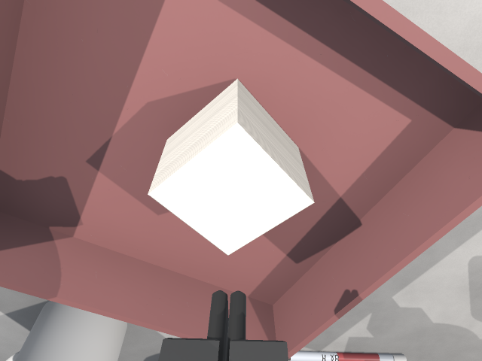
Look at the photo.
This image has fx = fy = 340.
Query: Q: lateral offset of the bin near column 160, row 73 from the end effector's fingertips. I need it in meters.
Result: Left by 0.043 meters
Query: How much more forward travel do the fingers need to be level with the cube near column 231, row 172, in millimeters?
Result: 58 millimeters
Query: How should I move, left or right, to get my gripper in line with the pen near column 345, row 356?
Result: Right
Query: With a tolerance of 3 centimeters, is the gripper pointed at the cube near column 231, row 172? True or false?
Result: True
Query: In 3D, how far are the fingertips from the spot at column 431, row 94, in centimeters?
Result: 16.3 centimeters
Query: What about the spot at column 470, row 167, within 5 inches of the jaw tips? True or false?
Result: False
